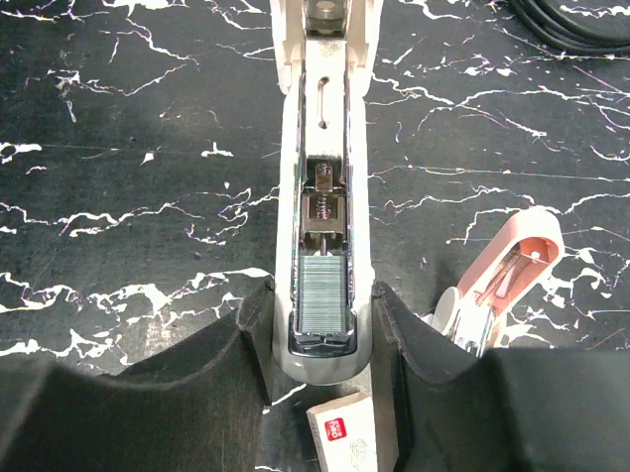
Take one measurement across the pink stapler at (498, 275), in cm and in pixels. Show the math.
Actual span ≈ 2.5 cm
Opposite edges: (476, 259), (523, 293)
Span in pixels = sqrt((523 - 476)^2 + (293 - 259)^2) = 58 px
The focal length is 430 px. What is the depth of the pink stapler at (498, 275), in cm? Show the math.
Depth = focal length * actual span / span in pixels = 430 * 2.5 / 58 = 18.5 cm
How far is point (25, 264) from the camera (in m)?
0.201
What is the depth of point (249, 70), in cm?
24.5
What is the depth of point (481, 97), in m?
0.264
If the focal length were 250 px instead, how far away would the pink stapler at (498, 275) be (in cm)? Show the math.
Depth = focal length * actual span / span in pixels = 250 * 2.5 / 58 = 10.8 cm
